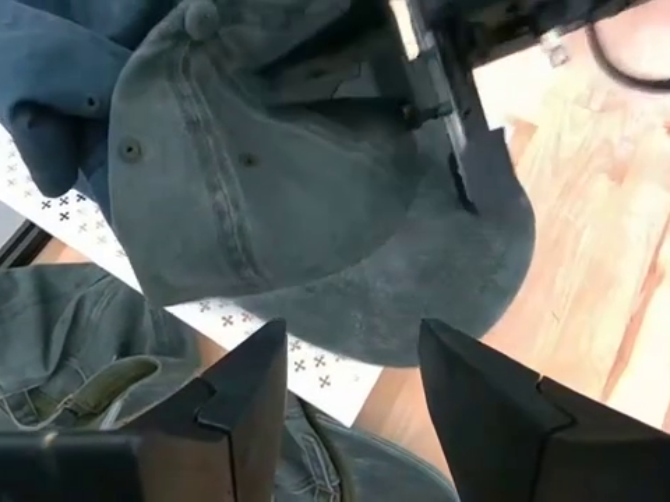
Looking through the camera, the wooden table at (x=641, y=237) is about 43 centimeters away.
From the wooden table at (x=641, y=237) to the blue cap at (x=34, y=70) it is 48 centimeters.
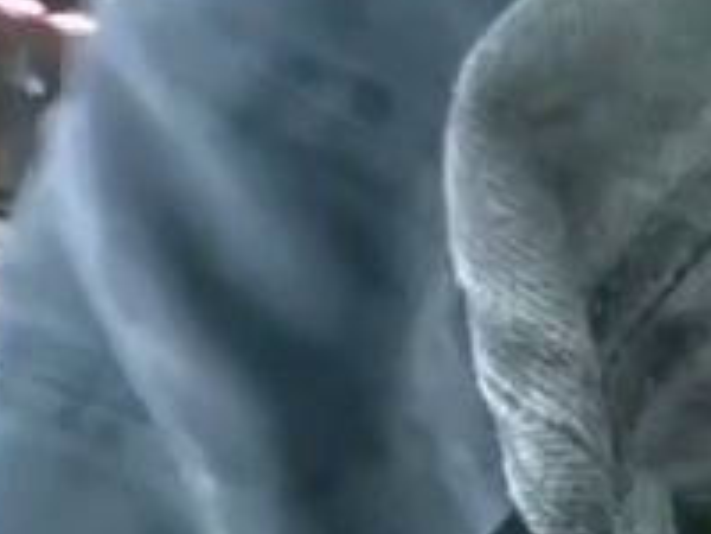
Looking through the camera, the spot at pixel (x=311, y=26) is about 13 centimeters away.
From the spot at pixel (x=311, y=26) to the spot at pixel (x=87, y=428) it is 6 centimeters.
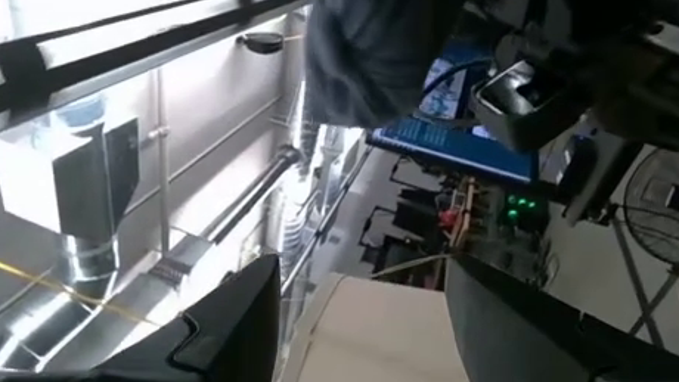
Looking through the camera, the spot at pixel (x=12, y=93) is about 112 centimeters away.
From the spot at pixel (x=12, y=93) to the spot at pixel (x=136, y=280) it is 241 centimeters.
